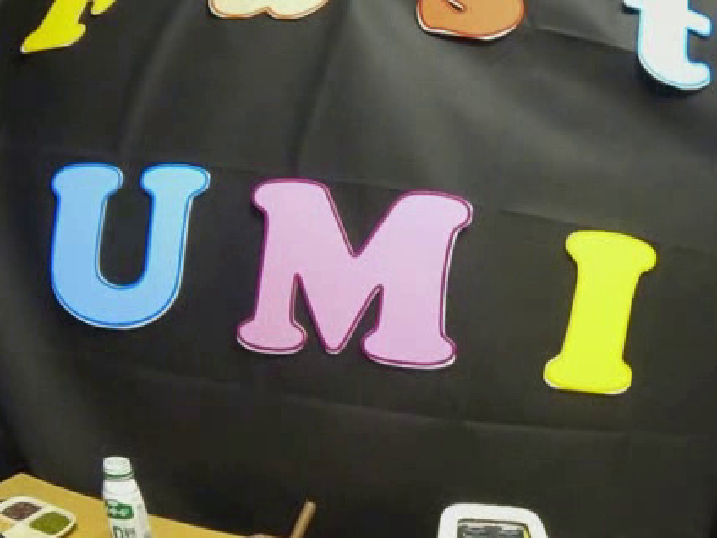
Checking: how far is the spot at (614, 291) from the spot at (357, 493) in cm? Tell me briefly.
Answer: Estimated: 61cm.
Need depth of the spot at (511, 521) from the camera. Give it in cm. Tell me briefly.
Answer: It's 58cm away.
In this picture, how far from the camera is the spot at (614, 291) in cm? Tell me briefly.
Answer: It's about 86cm away.
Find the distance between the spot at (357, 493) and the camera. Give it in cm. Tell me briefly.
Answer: Roughly 89cm from the viewpoint.
